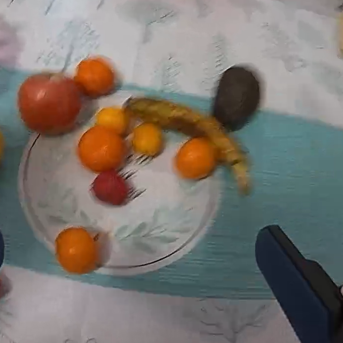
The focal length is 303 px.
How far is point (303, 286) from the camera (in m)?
0.074
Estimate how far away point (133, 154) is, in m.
0.309
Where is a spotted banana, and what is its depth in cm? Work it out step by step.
Location: (192, 127)
Opposite edges: (141, 96), (248, 167)
Apparent size = sqrt((248 - 141)^2 + (167 - 96)^2) = 128 px
True size ≈ 12.3 cm
Depth = focal length * true size / apparent size = 303 * 12.3 / 128 = 29.1 cm
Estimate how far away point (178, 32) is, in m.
0.427
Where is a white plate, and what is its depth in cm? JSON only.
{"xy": [163, 219], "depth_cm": 27.4}
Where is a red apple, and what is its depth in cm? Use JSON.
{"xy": [49, 103], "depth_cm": 27.9}
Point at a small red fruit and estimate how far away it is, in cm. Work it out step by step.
Location: (110, 187)
Opposite edges: (96, 176), (125, 201)
Apparent size = sqrt((125 - 96)^2 + (201 - 176)^2) = 38 px
True size ≈ 3.4 cm
Depth = focal length * true size / apparent size = 303 * 3.4 / 38 = 27.1 cm
